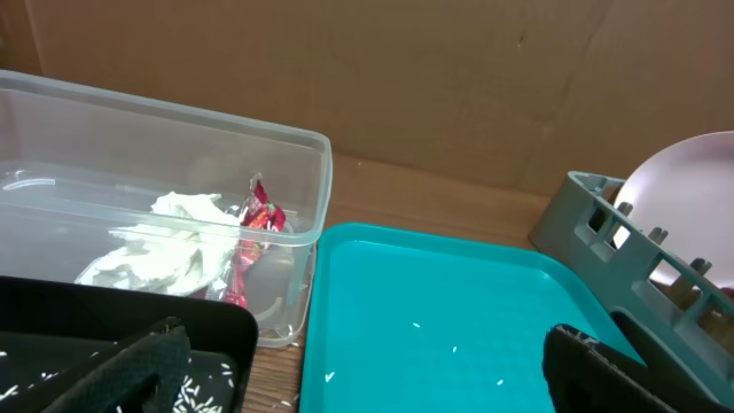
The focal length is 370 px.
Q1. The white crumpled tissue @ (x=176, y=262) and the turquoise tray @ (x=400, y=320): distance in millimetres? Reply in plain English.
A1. The Euclidean distance from the white crumpled tissue @ (x=176, y=262) to the turquoise tray @ (x=400, y=320) measures 190 mm.

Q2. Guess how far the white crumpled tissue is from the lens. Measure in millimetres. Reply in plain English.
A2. The estimated depth of the white crumpled tissue from the camera is 279 mm.

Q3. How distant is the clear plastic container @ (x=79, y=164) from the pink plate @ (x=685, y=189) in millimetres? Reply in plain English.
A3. The segment joining the pink plate @ (x=685, y=189) and the clear plastic container @ (x=79, y=164) has a length of 670 mm.

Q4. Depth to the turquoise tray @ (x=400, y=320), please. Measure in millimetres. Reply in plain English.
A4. From where the picture was taken, the turquoise tray @ (x=400, y=320) is about 329 mm away.

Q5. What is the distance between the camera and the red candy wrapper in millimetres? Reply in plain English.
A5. The depth at the red candy wrapper is 360 mm.

